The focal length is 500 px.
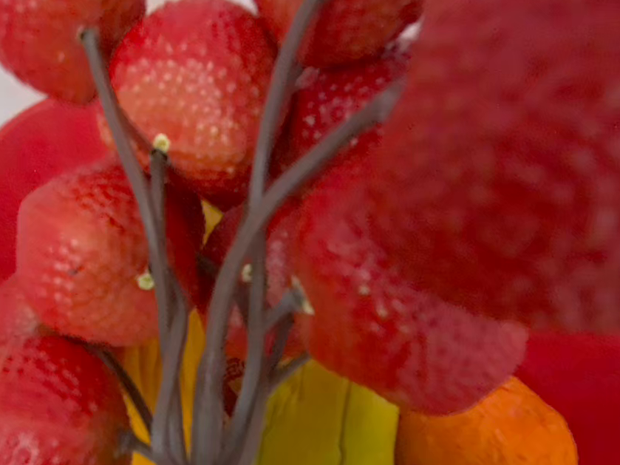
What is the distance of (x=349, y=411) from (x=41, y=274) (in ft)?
0.31

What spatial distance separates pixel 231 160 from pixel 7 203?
109 mm

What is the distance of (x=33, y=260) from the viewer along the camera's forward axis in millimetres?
82

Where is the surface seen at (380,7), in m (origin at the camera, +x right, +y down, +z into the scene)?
(0.010, -0.032, 0.084)

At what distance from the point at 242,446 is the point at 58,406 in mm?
32

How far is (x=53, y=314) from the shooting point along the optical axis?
0.271ft

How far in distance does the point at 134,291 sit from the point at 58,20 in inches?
1.85

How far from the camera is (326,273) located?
0.07 metres

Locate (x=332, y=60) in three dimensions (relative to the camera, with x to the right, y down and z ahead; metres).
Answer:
(0.003, -0.027, 0.089)

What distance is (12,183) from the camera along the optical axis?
0.15 m

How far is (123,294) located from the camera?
0.08 metres

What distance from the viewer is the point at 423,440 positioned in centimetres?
15.3

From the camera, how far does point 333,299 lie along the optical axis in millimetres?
74

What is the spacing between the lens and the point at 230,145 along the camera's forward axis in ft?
0.28

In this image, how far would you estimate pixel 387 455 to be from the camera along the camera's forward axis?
0.14 meters

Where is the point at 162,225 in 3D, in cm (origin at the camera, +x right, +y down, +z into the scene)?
(-2.6, -0.1, 8.4)

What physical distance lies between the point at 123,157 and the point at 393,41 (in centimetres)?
4.9

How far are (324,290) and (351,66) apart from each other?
0.04 meters
